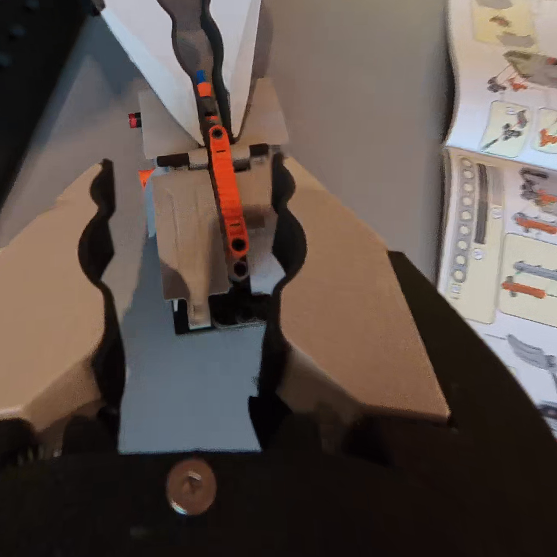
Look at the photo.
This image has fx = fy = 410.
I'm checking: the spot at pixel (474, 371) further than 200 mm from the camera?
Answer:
No.
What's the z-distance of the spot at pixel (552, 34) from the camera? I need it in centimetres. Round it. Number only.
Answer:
29
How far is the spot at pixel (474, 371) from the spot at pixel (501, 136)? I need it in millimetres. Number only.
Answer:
222
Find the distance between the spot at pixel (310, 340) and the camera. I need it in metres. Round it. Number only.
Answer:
0.08
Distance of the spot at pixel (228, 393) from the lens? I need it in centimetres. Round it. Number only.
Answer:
21
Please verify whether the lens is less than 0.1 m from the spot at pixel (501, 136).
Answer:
No.
